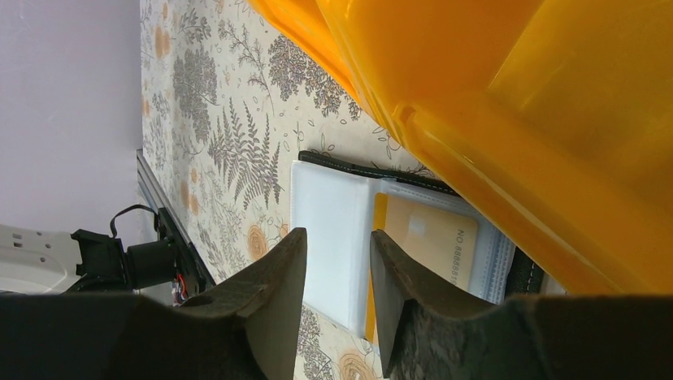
Query: Less than 3.3 in between the lens and the card holder at <333, 213>? True or false?
Result: False.
Query: Please compute the straight-line distance between the card holder at <333, 213> and the surface at <309, 88>.
Result: It comes to 3.4 in.
Query: Is the camera closer to the surface at <97, 176> than to the surface at <55, 91>? True or false?
Result: False.
Query: depth of the surface at <104, 177>
Result: That's 27.6 in.
Query: Distance of the surface at <376, 356> from camera < 20 in? True or false?
Result: True.
Query: How much distance separates the camera from the surface at <59, 269>?
Result: The depth is 15.5 in.
Query: Estimate how far from the lens the surface at <275, 232> is.
Result: The camera is 11.4 in from the surface at <275, 232>.
